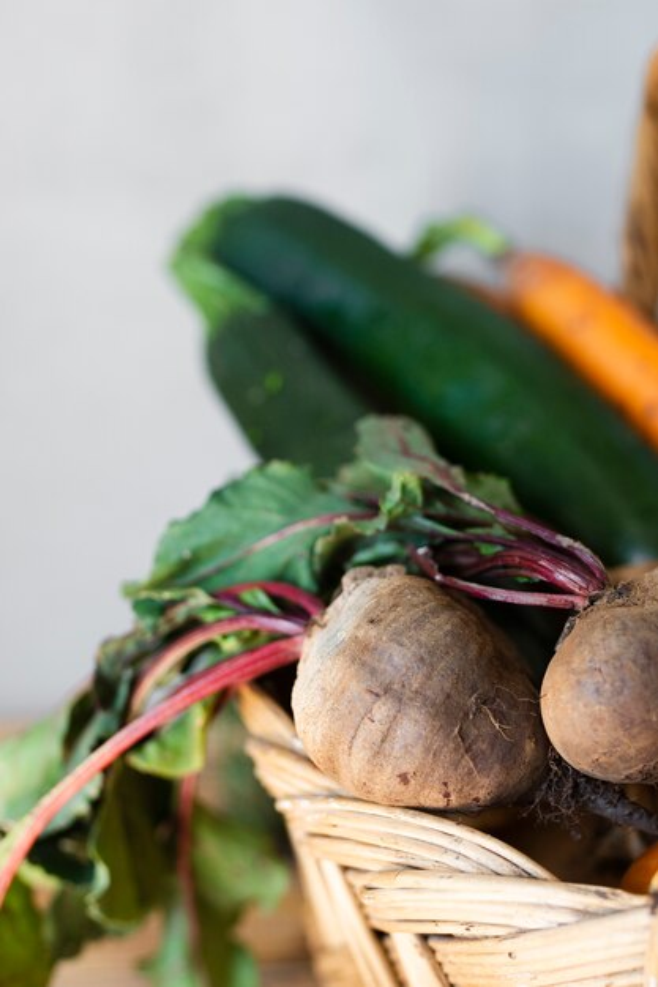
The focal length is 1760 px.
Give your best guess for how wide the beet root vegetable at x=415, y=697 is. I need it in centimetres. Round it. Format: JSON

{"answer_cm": 7}

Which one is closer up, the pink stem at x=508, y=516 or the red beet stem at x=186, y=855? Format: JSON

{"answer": "pink stem"}

